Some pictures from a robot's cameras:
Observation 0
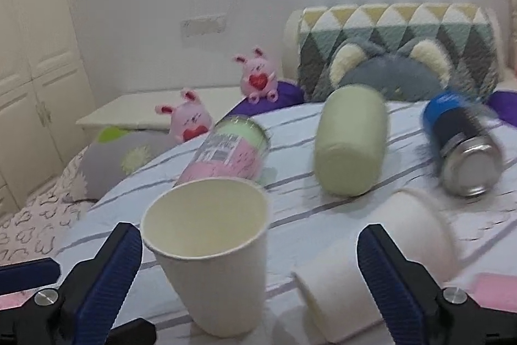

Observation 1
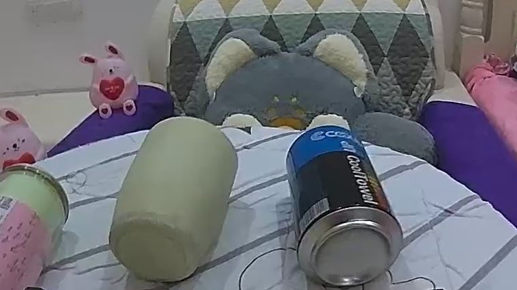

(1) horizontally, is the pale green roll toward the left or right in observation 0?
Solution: right
